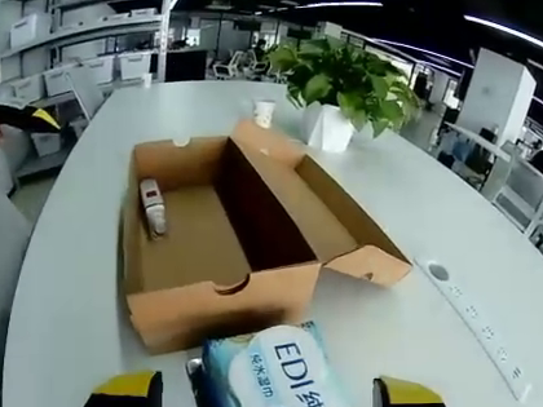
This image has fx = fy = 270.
closest to lens, the spot at pixel (186, 168) or the spot at pixel (415, 348): spot at pixel (415, 348)
spatial distance the spot at pixel (424, 277) to the spot at pixel (219, 96) (mm): 1099
the spot at pixel (219, 96) depth from viewpoint (mm): 1154
